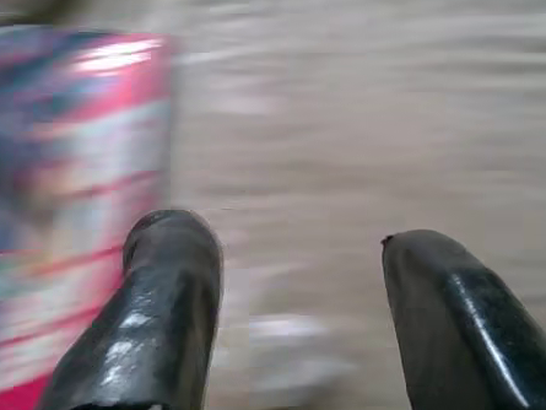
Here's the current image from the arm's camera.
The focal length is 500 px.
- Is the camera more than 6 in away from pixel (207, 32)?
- Yes.
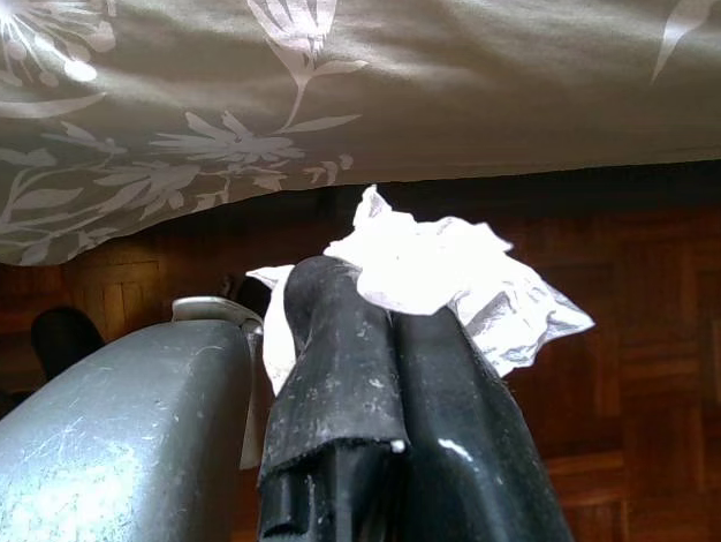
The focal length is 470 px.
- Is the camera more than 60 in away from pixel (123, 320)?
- No.
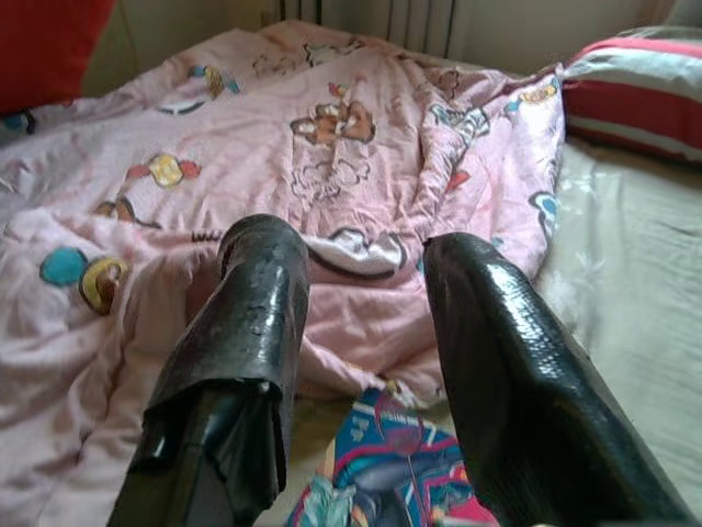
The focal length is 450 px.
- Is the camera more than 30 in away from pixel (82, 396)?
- No.
